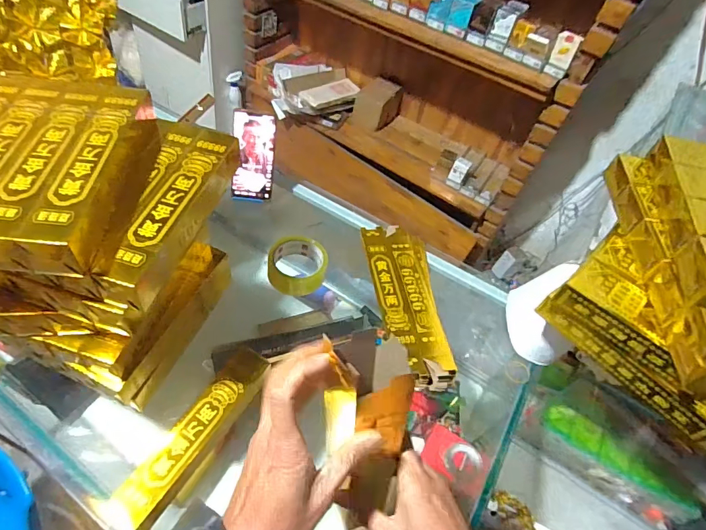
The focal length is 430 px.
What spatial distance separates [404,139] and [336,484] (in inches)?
61.03

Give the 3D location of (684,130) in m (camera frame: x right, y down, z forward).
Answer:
(0.809, -0.336, 1.199)

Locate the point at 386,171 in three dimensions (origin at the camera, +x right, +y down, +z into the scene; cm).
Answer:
(11.4, -36.1, 170.8)

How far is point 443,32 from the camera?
1290 millimetres

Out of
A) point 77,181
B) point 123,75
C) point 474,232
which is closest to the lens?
point 77,181

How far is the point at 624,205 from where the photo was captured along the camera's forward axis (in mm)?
595

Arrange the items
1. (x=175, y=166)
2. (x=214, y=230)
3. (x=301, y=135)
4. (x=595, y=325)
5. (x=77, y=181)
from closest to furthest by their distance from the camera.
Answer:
(x=77, y=181)
(x=175, y=166)
(x=595, y=325)
(x=214, y=230)
(x=301, y=135)

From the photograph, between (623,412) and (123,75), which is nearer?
(623,412)

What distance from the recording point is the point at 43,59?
566mm

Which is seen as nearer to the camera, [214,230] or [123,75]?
[214,230]

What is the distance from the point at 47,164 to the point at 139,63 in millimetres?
1903

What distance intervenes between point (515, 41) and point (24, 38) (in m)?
1.124

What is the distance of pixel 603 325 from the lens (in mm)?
499

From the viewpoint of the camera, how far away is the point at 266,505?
281 millimetres

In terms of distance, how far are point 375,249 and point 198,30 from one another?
137.3cm

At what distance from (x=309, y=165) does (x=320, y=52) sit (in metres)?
0.475

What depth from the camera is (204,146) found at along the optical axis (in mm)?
469

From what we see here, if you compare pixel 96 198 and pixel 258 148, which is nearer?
pixel 96 198

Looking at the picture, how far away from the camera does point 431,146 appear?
1711 millimetres

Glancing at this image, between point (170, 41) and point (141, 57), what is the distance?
0.272 meters

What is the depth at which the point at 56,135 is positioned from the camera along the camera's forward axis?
1.247 feet

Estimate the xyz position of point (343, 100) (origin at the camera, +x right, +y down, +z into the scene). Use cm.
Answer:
(-5.1, -63.4, 168.1)

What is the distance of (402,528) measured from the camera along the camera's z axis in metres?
0.351
